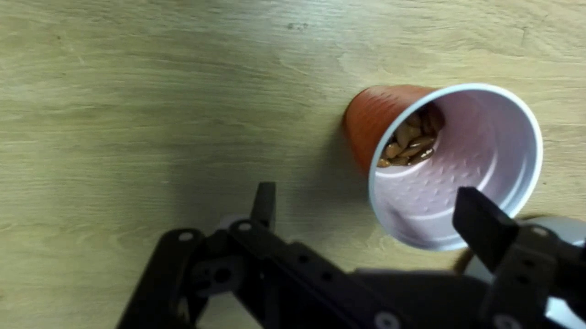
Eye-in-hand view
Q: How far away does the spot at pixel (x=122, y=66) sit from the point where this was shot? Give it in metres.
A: Approximately 0.257 m
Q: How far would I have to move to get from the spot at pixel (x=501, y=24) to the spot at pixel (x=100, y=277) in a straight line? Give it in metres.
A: Approximately 0.419 m
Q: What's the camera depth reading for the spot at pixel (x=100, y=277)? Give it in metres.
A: Approximately 0.312 m
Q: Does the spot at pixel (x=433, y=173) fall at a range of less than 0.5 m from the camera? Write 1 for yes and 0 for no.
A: 1
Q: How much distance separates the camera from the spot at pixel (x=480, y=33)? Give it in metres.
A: Approximately 0.282 m
